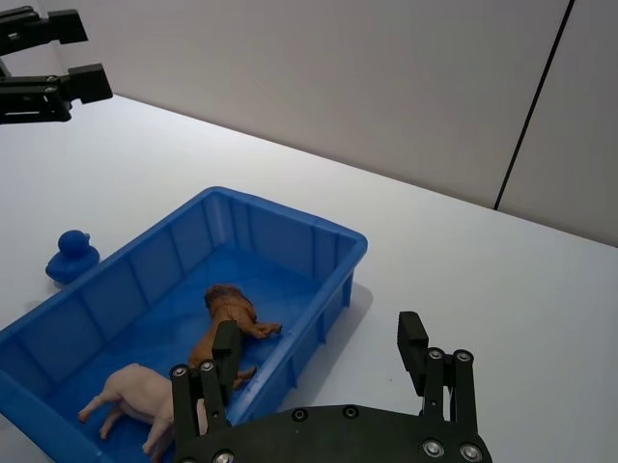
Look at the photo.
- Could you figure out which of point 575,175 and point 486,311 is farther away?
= point 575,175
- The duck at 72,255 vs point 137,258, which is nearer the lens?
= point 137,258
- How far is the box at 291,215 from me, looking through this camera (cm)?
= 35.8
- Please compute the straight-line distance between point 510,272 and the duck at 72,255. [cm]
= 44.9
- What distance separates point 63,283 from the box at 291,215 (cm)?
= 24.3
